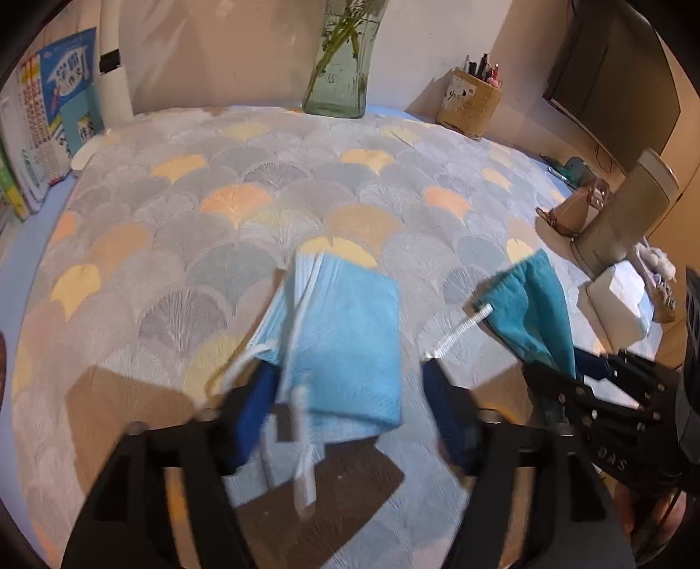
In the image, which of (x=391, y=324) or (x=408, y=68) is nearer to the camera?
(x=391, y=324)

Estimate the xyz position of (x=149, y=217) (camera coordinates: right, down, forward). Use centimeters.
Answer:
(-15.1, -5.7, 15.9)

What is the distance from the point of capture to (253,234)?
0.169m

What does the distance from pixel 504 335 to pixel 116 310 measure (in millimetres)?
249

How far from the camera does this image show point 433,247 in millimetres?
196

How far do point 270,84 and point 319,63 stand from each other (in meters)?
0.100

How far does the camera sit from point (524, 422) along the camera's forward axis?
0.131 metres

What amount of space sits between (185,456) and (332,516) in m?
0.078

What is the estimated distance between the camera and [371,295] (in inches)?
5.62

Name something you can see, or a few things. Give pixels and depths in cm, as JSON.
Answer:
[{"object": "cloth", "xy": [245, 184], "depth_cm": 19.6}]

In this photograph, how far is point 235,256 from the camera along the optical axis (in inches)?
6.17

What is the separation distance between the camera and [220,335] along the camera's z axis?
12.9cm

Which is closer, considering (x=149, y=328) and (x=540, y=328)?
(x=149, y=328)

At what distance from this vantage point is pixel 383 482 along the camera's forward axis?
105 millimetres

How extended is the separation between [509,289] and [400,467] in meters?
0.128

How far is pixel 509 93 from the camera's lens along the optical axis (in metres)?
0.372

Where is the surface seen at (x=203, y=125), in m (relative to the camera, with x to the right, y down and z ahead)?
(-0.172, -0.199, 0.244)
